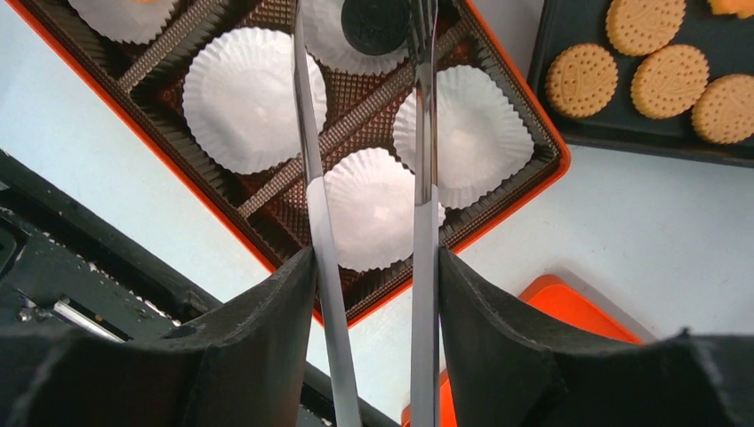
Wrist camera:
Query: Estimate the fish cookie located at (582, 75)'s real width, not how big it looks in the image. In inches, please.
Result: 1.9 inches.
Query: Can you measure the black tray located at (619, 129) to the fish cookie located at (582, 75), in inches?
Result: 2.1 inches.
